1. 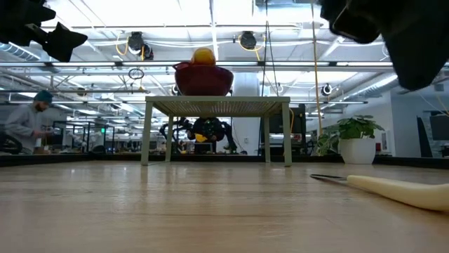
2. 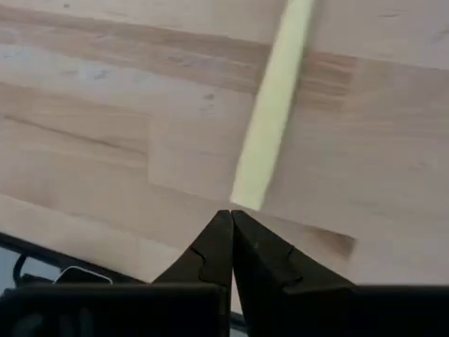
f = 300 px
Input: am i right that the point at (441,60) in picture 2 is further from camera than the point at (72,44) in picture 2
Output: no
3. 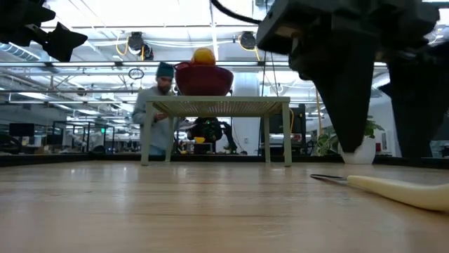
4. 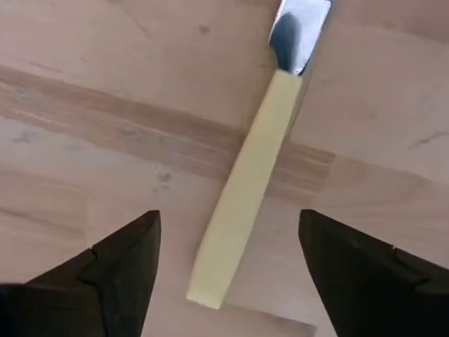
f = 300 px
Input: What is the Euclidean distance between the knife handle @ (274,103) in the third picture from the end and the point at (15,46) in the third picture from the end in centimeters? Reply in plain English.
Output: The straight-line distance between the knife handle @ (274,103) in the third picture from the end and the point at (15,46) in the third picture from the end is 16.9 centimetres.
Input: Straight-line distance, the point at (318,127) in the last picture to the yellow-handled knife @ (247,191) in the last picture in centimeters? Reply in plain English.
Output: The Euclidean distance from the point at (318,127) in the last picture to the yellow-handled knife @ (247,191) in the last picture measures 4.1 centimetres.
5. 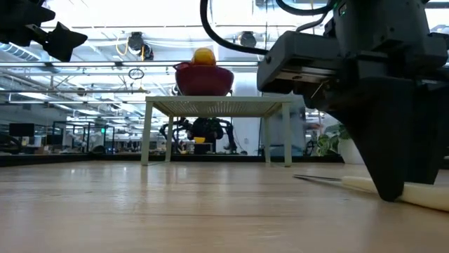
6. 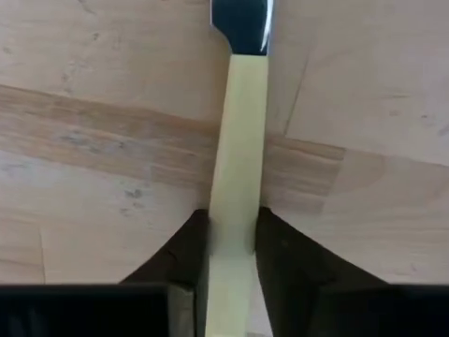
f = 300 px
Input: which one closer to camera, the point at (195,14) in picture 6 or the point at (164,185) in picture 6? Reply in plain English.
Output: Out of the point at (195,14) in picture 6 and the point at (164,185) in picture 6, closest to the camera is the point at (195,14) in picture 6.
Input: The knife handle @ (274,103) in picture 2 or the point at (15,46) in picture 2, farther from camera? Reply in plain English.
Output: Of the knife handle @ (274,103) in picture 2 and the point at (15,46) in picture 2, the one sitting further away is the point at (15,46) in picture 2.
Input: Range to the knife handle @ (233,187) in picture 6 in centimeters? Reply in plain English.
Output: The camera is separated from the knife handle @ (233,187) in picture 6 by 9.2 centimetres.
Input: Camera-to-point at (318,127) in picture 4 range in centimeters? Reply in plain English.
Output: From the lens, the point at (318,127) in picture 4 is about 13.2 centimetres away.
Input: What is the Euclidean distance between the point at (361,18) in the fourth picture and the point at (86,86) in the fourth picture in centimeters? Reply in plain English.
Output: The distance separating the point at (361,18) in the fourth picture and the point at (86,86) in the fourth picture is roughly 11.2 centimetres.
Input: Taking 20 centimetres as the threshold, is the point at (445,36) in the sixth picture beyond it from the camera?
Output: no
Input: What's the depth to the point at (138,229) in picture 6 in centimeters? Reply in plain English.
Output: The photo places the point at (138,229) in picture 6 at a depth of 11.2 centimetres.
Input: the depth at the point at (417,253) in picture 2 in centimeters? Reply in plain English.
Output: The estimated depth of the point at (417,253) in picture 2 from the camera is 18.6 centimetres.
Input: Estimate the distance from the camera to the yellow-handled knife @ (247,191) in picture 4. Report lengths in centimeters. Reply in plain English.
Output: The depth of the yellow-handled knife @ (247,191) in picture 4 is 13.9 centimetres.
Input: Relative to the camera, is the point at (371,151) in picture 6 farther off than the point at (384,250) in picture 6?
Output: no
